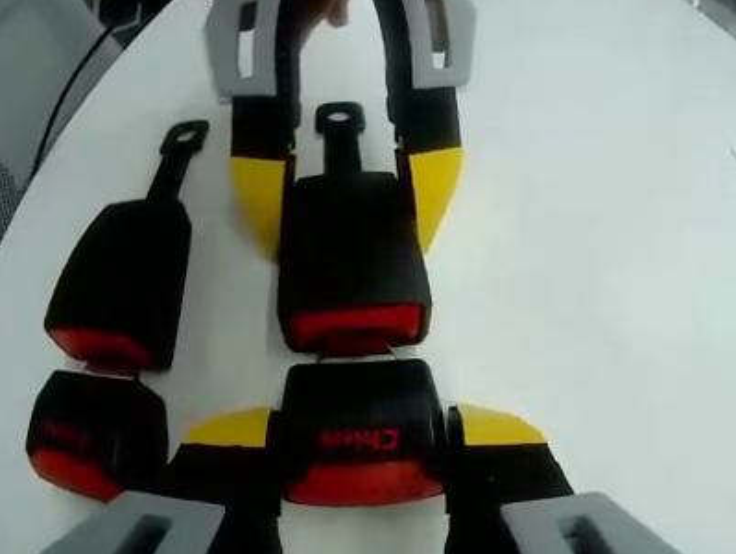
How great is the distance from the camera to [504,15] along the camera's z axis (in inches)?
12.96

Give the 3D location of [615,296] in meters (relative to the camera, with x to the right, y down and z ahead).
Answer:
(0.127, 0.012, 0.172)

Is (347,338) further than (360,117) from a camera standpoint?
No

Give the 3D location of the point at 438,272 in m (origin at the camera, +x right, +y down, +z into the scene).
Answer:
(0.032, -0.002, 0.176)

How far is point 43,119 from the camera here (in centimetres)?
23.3

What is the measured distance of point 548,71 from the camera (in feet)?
0.928

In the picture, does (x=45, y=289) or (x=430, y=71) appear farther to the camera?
(x=45, y=289)

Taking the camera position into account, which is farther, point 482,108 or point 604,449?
point 482,108

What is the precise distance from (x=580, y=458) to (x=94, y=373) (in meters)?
0.197

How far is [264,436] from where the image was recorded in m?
0.092

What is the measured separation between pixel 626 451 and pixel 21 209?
373mm

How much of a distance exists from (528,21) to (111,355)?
0.453 m

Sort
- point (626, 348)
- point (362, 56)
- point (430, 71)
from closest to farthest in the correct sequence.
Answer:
point (430, 71), point (626, 348), point (362, 56)

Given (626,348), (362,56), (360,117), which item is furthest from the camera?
(362,56)

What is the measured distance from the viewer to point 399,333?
0.136 meters

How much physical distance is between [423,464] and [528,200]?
15.7cm

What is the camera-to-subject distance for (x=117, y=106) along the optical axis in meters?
0.247

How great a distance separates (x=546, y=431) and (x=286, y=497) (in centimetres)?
10.1

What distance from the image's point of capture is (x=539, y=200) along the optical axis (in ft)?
0.674

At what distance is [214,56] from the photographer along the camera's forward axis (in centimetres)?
11.0

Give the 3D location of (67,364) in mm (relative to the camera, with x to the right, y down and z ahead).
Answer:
(-137, 44, 138)

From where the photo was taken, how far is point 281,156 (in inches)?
5.20

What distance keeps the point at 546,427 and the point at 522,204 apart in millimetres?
121
